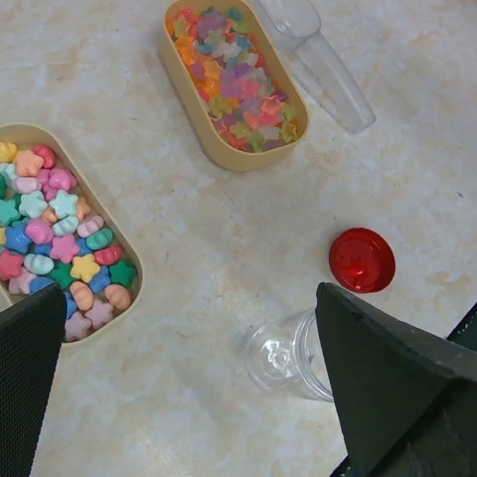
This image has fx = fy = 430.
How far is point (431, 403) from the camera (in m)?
0.078
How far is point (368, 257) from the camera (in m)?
0.422
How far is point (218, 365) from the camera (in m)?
0.368
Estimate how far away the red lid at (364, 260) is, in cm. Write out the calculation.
True span: about 6.6 cm
Edges: (329, 260), (395, 260)
Span in the image = 395 - 329 = 66 px
Depth = focal length * true span / span in the image = 430 * 6.6 / 66 = 43.0 cm
